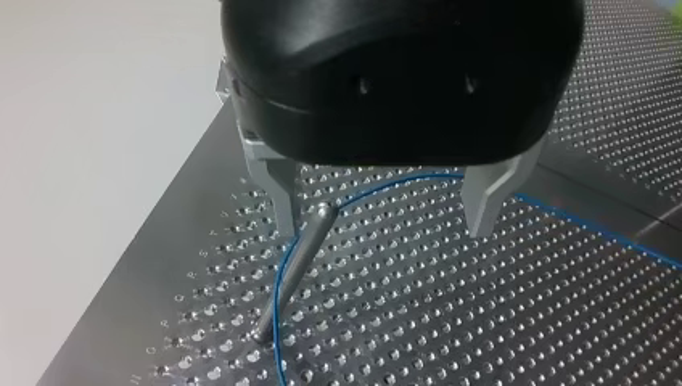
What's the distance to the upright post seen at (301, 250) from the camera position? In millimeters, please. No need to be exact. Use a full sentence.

The upright post seen at (301, 250) appears at a camera distance of 257 mm.

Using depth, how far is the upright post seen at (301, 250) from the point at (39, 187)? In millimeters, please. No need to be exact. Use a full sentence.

A string stretched from the upright post seen at (301, 250) to the point at (39, 187) would measure 228 mm.

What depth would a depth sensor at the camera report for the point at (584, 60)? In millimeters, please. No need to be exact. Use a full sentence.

Along the camera's viewing axis, the point at (584, 60) is 792 mm out.

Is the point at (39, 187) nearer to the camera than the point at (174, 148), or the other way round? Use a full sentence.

Comparing how far the point at (174, 148) and the point at (39, 187) are from the camera, the nearer is the point at (39, 187).

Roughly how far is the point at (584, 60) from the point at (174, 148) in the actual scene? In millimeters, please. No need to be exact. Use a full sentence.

The point at (174, 148) lies at a distance from the point at (584, 60) of about 674 mm.

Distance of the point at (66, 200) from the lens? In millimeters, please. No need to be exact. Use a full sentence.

Along the camera's viewing axis, the point at (66, 200) is 361 mm out.

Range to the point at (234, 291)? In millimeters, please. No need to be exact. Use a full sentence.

The estimated depth of the point at (234, 291) from the camera is 361 mm.

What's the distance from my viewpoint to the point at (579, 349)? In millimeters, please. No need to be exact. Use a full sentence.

Looking through the camera, the point at (579, 349) is about 443 mm away.

